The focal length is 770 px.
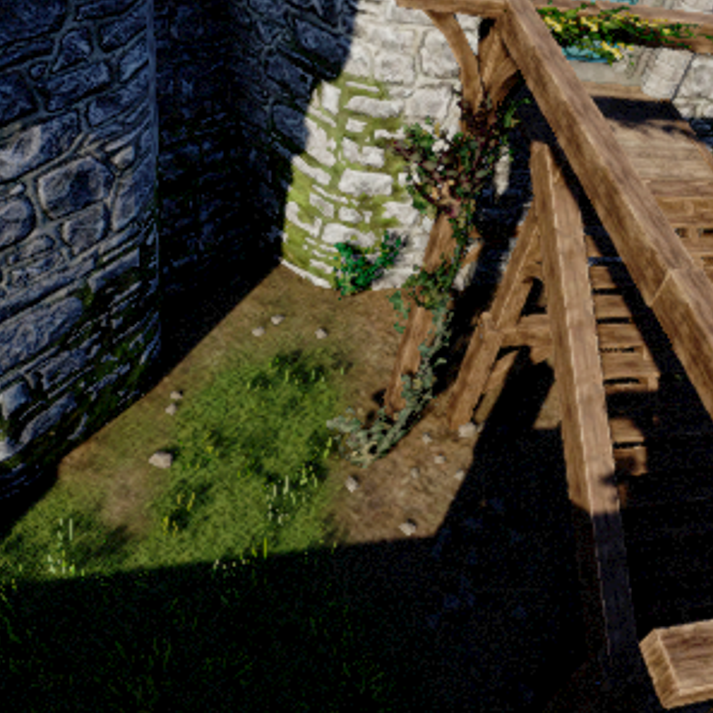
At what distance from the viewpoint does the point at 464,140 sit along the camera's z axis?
835 centimetres

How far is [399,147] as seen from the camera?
8009mm

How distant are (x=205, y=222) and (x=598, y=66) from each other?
294 inches

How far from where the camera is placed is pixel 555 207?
926cm

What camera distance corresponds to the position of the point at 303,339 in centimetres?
1429

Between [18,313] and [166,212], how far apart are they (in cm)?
439

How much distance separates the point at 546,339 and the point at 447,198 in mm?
4033

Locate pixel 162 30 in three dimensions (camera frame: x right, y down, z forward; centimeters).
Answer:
(-298, -511, 1188)

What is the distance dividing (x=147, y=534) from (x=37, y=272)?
13.8ft

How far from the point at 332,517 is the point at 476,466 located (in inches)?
99.0

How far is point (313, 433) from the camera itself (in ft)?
42.8

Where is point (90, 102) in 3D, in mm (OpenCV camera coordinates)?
(-2838, -2787, 8456)

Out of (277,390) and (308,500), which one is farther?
(277,390)

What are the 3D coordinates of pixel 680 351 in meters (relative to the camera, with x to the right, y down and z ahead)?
(2.03, -0.04, 4.62)

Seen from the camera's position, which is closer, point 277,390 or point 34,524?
point 34,524

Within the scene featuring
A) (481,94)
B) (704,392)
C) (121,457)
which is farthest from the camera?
(121,457)

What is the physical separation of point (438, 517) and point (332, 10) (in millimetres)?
7919

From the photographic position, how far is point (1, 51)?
23.9ft

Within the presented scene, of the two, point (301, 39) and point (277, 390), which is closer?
point (301, 39)

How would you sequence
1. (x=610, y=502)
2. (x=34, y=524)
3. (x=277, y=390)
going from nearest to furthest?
(x=610, y=502), (x=34, y=524), (x=277, y=390)

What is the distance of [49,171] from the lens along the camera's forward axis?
8.61 m

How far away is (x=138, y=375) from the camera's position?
12593 mm

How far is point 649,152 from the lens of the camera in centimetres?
1065
